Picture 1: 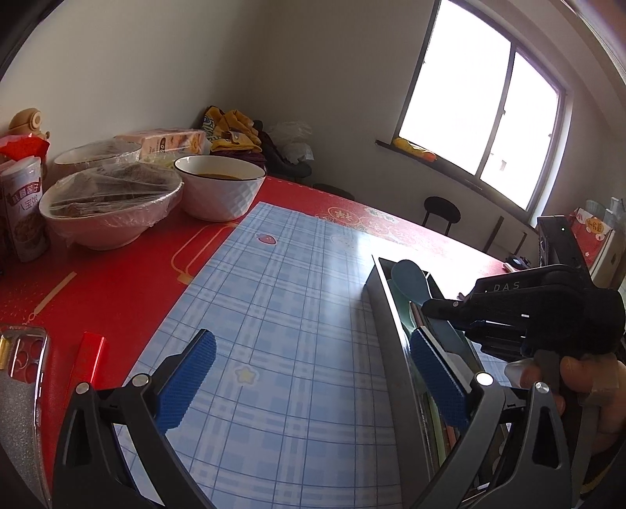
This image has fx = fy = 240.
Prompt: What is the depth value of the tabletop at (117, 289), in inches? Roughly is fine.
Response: 7 inches

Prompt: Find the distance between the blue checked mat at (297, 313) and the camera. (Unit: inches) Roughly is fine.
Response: 9 inches

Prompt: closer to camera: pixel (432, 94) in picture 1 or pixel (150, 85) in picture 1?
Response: pixel (150, 85) in picture 1

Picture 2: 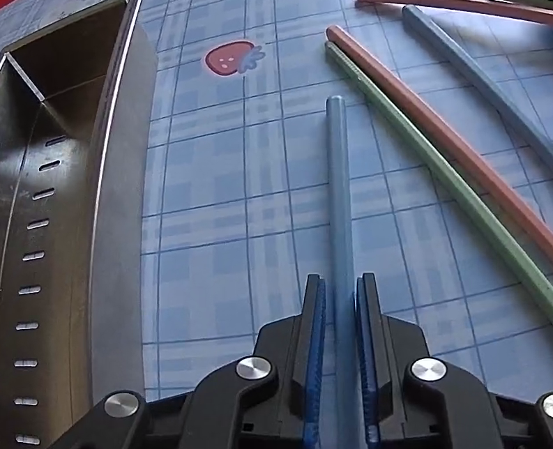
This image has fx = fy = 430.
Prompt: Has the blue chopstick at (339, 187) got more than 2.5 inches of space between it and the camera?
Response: yes

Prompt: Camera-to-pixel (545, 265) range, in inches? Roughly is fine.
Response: 5 inches

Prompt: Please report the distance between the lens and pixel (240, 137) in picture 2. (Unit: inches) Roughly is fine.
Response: 7 inches

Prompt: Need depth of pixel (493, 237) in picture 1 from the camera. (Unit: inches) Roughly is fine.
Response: 53 inches

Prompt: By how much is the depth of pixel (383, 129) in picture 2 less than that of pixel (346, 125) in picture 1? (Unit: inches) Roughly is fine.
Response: 39 inches

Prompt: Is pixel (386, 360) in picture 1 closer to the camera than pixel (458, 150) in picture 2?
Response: no

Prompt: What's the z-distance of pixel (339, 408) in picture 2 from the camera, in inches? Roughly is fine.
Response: 5 inches

